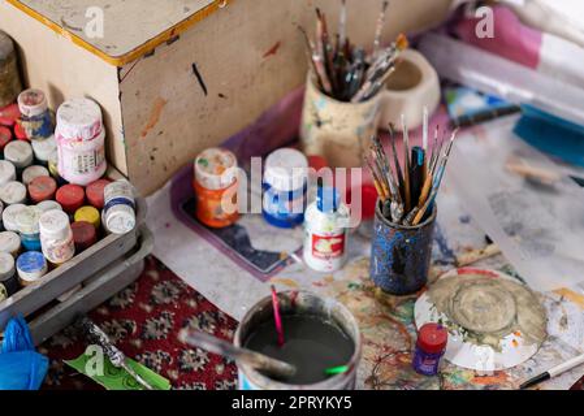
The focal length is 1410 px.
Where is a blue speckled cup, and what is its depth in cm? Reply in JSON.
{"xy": [401, 254], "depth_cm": 173.4}
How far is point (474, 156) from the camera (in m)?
1.960
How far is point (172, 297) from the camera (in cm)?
177.5
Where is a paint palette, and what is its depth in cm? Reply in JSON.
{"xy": [470, 343], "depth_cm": 171.8}
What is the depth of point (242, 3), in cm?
177.1
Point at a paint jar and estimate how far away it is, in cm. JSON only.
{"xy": [301, 311], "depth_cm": 160.8}
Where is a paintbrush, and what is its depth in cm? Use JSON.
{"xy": [237, 354], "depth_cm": 149.6}
